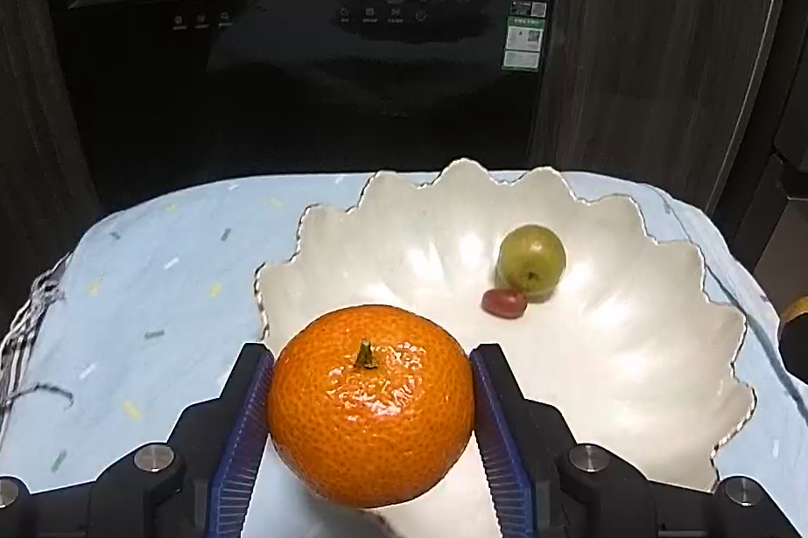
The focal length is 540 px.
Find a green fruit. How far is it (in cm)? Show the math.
Location: (530, 254)
Edges: (515, 288), (548, 228)
Apparent span = √((548 − 515)² + (288 − 228)²) = 68 px
Actual span ≈ 4.6 cm
Depth = focal length × actual span / apparent span = 540 × 4.6 / 68 = 36.5 cm
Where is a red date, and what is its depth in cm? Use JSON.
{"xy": [500, 302], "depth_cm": 34.7}
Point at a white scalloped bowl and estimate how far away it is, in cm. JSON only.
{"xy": [631, 349], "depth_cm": 31.7}
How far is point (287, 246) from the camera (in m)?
0.418
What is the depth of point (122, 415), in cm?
28.7
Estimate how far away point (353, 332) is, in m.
0.106
